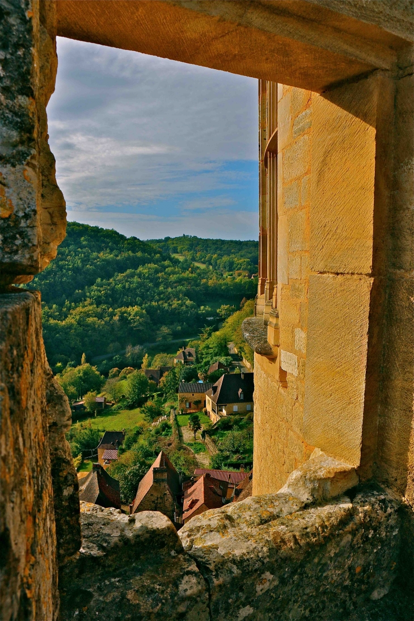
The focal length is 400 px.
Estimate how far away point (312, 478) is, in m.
1.777
